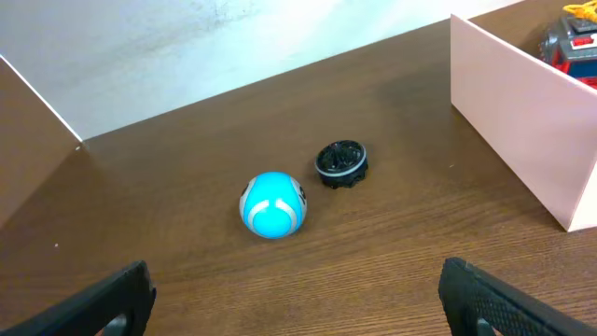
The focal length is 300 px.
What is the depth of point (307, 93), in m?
0.485
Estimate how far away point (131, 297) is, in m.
0.083
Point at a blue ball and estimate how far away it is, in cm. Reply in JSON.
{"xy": [272, 205], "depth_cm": 25.0}
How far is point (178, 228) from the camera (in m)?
0.343
